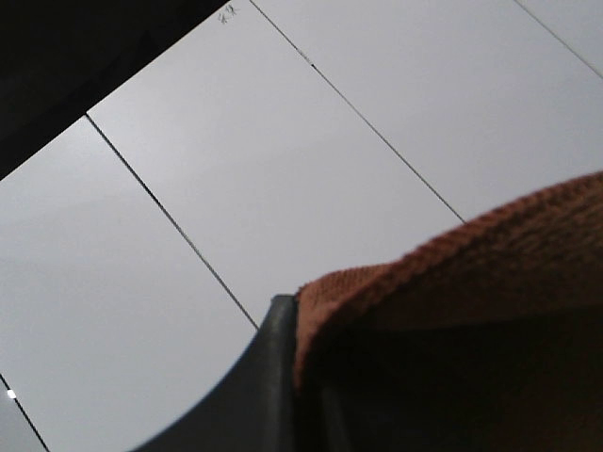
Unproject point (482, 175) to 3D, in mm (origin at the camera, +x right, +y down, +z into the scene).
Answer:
(302, -49, 772)

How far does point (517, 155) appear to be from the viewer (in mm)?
777

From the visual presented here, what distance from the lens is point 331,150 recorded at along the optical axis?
2.600 feet

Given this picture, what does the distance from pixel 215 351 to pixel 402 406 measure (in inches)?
27.07

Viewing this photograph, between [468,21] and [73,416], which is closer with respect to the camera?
[73,416]

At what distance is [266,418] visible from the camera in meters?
0.067

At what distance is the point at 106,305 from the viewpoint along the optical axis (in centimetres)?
74.2

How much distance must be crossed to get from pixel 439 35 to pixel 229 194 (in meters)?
0.471

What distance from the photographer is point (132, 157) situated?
31.80 inches

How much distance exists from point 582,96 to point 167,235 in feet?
2.421

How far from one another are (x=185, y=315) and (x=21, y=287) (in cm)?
27.9

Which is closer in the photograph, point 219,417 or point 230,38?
point 219,417

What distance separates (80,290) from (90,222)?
0.112 m

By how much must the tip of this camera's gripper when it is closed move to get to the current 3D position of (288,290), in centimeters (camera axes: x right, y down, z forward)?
(-1.7, 10.3, 61.3)

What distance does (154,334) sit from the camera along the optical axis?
72.5 cm

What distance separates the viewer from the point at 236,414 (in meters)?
0.067

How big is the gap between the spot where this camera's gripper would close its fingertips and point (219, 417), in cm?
5.5

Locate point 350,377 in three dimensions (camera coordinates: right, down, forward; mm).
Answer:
(9, 29, 79)

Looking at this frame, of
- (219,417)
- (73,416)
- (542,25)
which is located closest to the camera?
(219,417)

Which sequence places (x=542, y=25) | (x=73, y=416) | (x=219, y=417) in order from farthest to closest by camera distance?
1. (x=542, y=25)
2. (x=73, y=416)
3. (x=219, y=417)

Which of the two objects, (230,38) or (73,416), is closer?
(73,416)

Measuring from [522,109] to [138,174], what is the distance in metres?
0.664

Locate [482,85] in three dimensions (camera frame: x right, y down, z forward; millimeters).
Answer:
(318, -209, 812)

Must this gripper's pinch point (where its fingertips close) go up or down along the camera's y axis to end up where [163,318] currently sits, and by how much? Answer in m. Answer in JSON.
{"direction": "down", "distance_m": 0.145}

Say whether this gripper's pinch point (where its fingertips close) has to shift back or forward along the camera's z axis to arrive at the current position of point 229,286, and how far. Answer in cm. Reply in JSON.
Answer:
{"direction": "forward", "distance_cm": 62.1}

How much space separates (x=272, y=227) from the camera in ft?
2.495

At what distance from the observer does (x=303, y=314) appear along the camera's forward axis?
10.3 cm
